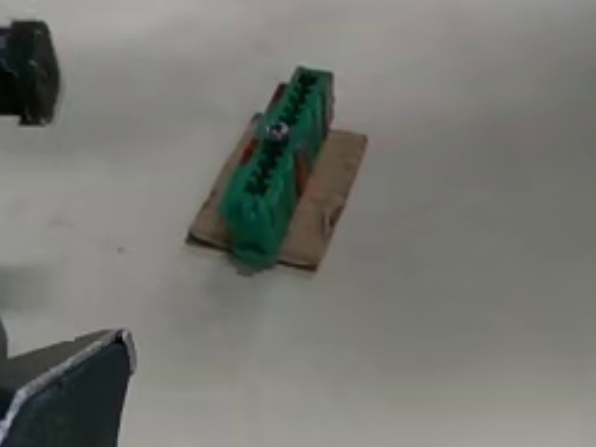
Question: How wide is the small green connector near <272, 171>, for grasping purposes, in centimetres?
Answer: Around 1.3 cm across.

